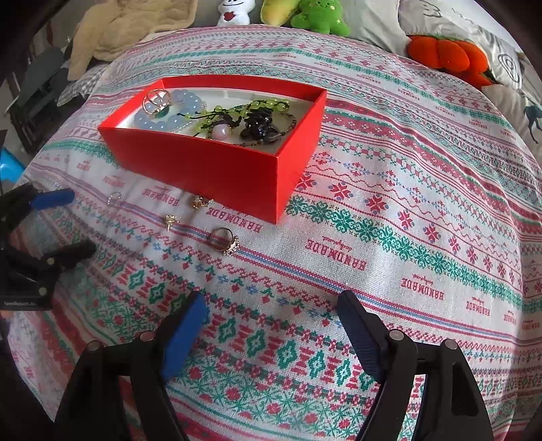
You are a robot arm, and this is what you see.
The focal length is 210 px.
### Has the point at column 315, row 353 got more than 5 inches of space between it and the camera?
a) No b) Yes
a

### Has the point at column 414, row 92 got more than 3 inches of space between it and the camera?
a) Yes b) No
a

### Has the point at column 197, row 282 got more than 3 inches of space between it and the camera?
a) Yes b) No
a

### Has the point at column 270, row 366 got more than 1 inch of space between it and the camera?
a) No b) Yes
b

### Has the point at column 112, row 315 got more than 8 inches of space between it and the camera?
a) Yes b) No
b

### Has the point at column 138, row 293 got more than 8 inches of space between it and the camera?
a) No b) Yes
a

